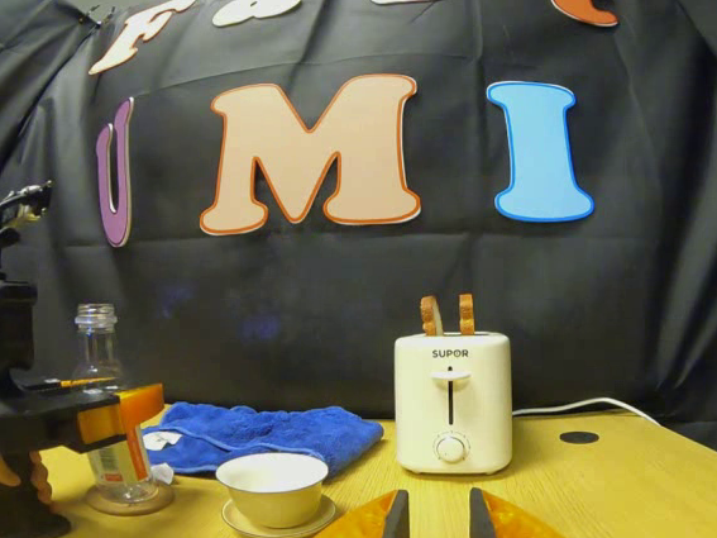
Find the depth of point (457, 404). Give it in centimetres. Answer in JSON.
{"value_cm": 37.8}
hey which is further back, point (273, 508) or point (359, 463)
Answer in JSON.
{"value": "point (359, 463)"}
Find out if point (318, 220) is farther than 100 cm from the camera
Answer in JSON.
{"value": false}
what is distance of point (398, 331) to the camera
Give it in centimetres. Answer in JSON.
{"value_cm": 64.0}
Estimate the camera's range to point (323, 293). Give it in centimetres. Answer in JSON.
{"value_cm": 66.2}
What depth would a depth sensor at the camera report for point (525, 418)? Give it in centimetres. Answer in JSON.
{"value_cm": 58.7}
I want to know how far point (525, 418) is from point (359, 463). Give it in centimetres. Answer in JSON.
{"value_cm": 31.7}
